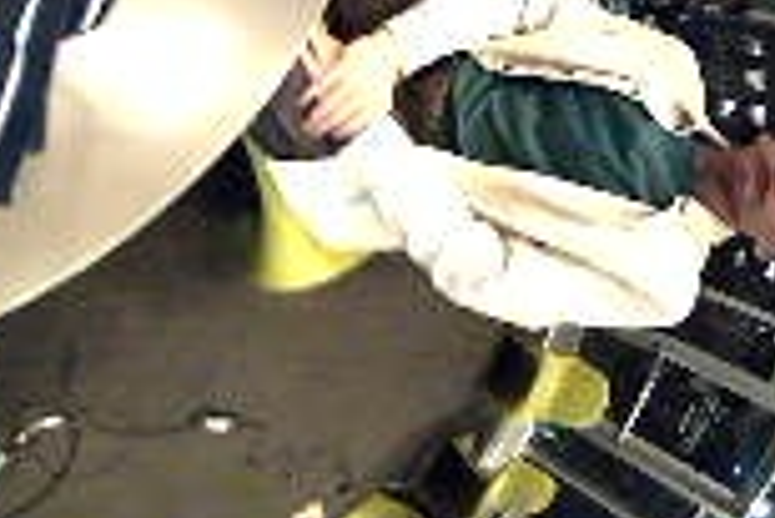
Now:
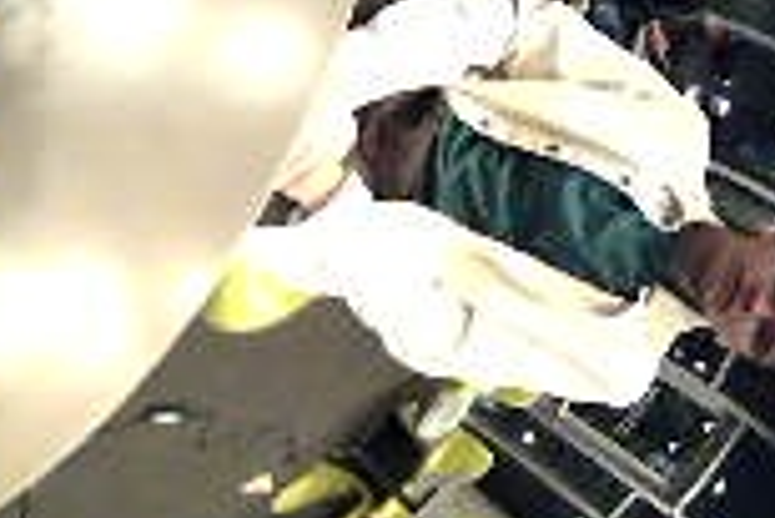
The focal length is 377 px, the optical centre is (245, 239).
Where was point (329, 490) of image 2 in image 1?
out of view
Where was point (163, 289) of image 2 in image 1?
[241, 79]
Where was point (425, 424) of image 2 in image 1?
[484, 457]
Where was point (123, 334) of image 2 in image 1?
[212, 107]
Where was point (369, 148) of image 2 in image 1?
[402, 105]
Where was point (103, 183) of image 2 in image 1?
out of view
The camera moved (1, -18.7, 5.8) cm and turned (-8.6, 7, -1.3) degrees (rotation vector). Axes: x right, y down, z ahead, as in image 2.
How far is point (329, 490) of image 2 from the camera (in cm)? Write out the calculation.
In image 1: out of view, so can't triangulate
Estimated depth: about 215.9 cm
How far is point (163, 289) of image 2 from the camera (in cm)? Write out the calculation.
In image 1: (241, 79)
Lens distortion: small
Corrected for the turn = (241, 79) rotated by (8.6, -7, 1.3) degrees = (197, 5)
Parallax in y = 5 - 289 = -284 px
Pixels from centre = 5 - 239 = -234 px
Depth = (focal length * move down - pixels from centre * move ahead) / parallax = (377 * (-18.7) - (-234) * 5.8) / (-284) = (-7049.9 - (-1357.2)) / (-284) = -5692.7 / (-284) = 20.0 cm
